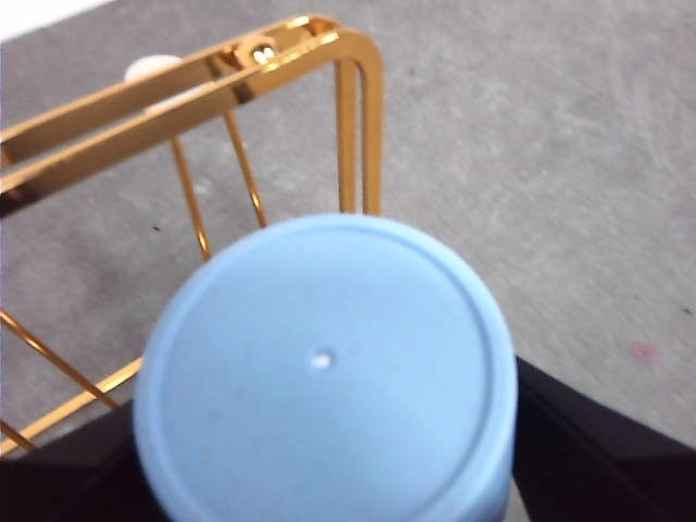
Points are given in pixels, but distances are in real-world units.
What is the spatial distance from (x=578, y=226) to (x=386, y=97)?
0.170m

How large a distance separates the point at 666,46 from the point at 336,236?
43.5 cm

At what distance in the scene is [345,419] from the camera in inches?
2.90

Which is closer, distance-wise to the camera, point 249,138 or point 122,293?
point 122,293

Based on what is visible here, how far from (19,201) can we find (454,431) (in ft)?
0.282

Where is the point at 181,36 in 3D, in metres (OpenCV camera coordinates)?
(-0.152, -0.196, 0.431)

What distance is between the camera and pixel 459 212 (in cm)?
30.3

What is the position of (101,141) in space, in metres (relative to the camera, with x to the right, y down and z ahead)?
(-0.048, -0.023, 0.094)

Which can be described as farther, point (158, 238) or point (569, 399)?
point (158, 238)

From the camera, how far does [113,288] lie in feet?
0.903

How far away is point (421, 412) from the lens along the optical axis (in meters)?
0.074

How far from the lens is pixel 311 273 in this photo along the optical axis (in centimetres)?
8.9

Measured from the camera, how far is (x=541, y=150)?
333mm

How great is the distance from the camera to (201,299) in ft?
0.285

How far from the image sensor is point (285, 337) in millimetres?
82

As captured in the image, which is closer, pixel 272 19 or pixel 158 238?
pixel 158 238

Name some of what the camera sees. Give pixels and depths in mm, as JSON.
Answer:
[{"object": "upturned cup", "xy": [325, 370], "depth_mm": 78}]

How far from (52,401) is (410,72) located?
326 millimetres
